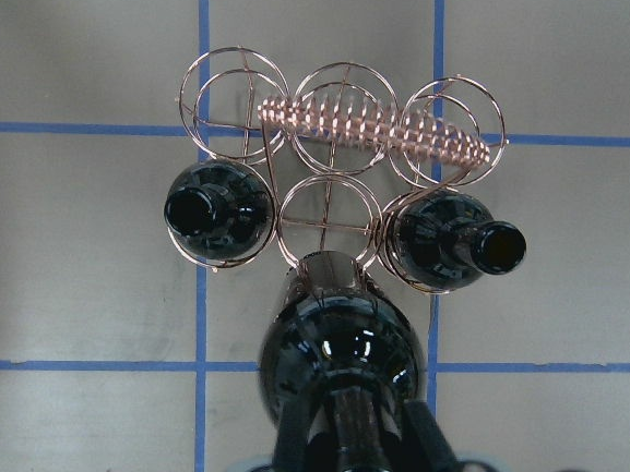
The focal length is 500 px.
Tell me how far into the scene the point at (562, 215) sits, measured from the camera.
(A) 286 mm
(B) 944 mm
(C) 520 mm
Answer:
C
From the camera, how far is the point at (425, 55)?
(A) 1187 mm
(B) 1811 mm
(C) 510 mm
(D) 778 mm
Answer:
C
Does the gap between the lens and the point at (488, 264) exceed 160 mm?
(A) Yes
(B) No
Answer:
A
Estimate the true distance between the point at (144, 43) and the point at (80, 411).
(A) 375 mm
(B) 781 mm
Answer:
A
What depth would a depth sensor at the camera report for the point at (221, 76)?
(A) 504 mm
(B) 1090 mm
Answer:
A
Is the point at (144, 43) out past 270 mm from the camera?
(A) No
(B) Yes
Answer:
B
